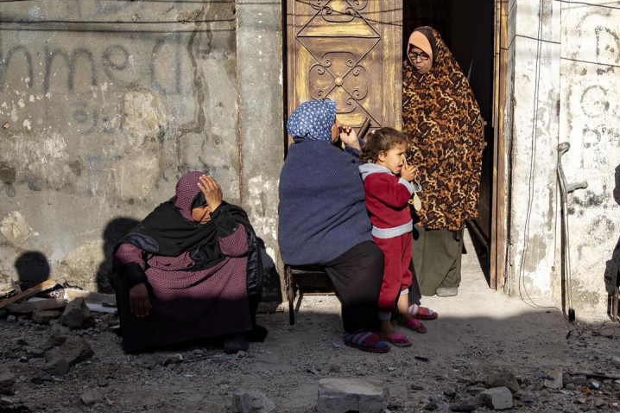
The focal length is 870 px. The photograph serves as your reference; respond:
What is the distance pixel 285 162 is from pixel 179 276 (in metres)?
0.95

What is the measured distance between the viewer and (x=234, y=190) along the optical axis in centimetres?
610

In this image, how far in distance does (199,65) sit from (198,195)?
111 cm

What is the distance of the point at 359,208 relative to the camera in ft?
17.6

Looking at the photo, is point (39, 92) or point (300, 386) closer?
point (300, 386)

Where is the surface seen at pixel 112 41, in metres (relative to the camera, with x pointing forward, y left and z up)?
(5.99, 1.33, 1.12)

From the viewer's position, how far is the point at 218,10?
5.91 metres

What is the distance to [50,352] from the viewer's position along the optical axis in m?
5.27

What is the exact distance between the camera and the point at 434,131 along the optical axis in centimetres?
600

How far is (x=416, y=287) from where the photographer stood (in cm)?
588

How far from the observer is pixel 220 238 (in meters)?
5.32

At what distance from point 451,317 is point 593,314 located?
1.03 m

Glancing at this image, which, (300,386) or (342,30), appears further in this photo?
(342,30)

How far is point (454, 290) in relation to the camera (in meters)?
6.19

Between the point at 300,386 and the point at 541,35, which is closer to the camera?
the point at 300,386

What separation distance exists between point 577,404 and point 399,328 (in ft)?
4.61

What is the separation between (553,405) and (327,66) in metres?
2.71

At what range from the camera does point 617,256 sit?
546 centimetres

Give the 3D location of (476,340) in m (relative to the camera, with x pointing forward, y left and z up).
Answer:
(5.38, -1.04, -0.84)

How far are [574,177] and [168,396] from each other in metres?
3.05

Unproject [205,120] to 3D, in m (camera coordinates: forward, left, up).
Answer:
(6.01, 0.71, 0.59)
